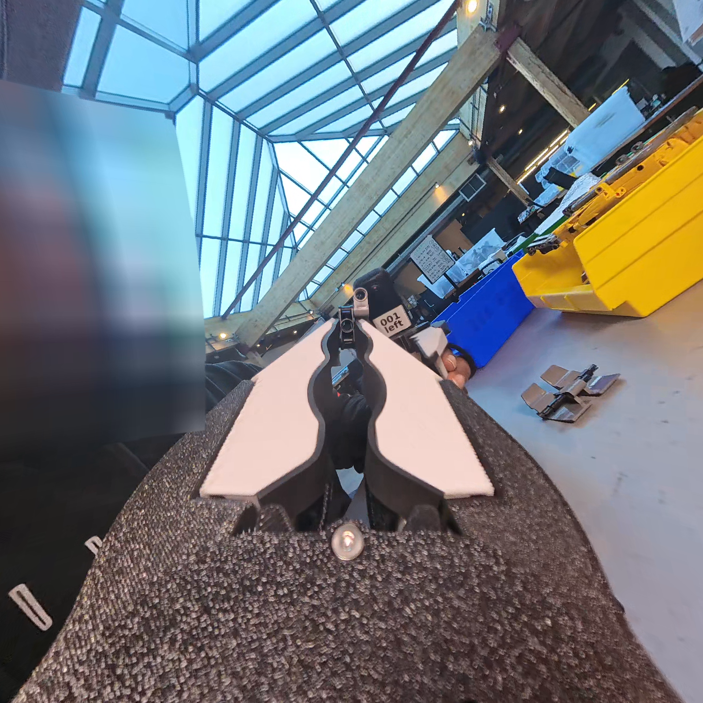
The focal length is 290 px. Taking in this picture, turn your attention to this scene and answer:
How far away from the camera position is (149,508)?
0.198ft

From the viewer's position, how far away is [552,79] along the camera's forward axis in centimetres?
404.2

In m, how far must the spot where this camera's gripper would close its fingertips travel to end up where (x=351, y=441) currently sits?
0.381

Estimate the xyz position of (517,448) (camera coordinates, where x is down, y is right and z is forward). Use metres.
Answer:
(0.024, 0.041, 0.073)

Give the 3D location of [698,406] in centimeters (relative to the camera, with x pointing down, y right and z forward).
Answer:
(3.2, 19.9, 16.9)

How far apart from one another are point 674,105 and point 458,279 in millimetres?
1852

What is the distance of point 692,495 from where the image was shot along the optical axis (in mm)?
136

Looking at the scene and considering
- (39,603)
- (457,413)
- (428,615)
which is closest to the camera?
(428,615)

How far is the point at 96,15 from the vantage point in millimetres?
2705

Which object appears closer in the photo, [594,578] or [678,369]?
[594,578]

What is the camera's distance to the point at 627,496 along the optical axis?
6.16 inches

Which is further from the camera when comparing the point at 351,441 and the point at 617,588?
the point at 351,441

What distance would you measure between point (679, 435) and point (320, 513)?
35.0 cm

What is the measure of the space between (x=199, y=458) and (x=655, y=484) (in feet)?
0.700

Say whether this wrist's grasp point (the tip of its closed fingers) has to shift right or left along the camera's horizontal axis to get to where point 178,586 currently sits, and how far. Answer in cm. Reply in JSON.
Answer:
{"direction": "left", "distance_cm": 2.7}

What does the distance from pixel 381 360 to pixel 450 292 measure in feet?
9.692

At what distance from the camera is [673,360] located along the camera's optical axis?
0.212 m

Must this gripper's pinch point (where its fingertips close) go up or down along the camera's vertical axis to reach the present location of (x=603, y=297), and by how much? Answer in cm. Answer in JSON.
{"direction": "up", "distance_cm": 3.6}

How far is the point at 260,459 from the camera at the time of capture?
0.070m

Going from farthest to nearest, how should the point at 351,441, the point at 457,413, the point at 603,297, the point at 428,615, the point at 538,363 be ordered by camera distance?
the point at 351,441
the point at 538,363
the point at 603,297
the point at 457,413
the point at 428,615

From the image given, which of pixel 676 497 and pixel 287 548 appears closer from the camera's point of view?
pixel 287 548

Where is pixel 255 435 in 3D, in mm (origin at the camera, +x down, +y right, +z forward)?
(22, -25, 76)

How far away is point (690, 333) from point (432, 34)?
17.887ft

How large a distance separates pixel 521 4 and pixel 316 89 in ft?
9.945

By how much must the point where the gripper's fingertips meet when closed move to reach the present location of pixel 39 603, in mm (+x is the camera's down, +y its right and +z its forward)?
(183, -209, 45)

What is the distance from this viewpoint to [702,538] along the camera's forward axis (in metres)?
0.121

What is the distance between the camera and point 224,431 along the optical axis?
7.7cm
